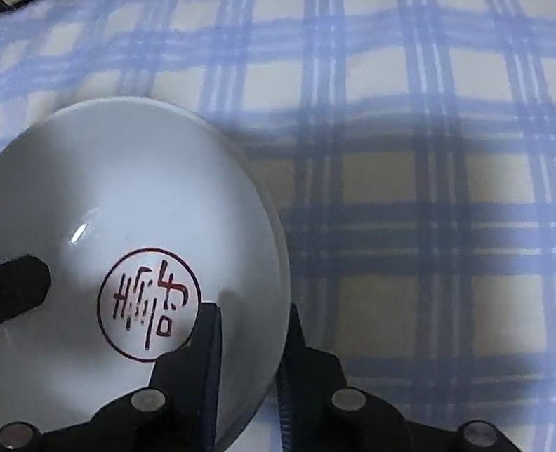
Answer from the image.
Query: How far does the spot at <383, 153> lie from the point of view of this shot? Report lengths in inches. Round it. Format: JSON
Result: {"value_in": 7}
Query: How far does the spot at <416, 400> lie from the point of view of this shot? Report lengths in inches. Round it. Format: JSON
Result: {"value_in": 6}
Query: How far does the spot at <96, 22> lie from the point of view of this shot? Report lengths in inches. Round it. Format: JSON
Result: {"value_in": 10}
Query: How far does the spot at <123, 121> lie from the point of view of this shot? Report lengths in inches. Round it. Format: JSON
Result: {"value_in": 5}
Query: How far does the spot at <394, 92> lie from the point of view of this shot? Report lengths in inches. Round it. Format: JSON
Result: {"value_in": 7}
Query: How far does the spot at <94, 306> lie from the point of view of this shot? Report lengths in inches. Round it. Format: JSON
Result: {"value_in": 6}
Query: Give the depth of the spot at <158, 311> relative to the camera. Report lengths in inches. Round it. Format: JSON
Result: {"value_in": 6}
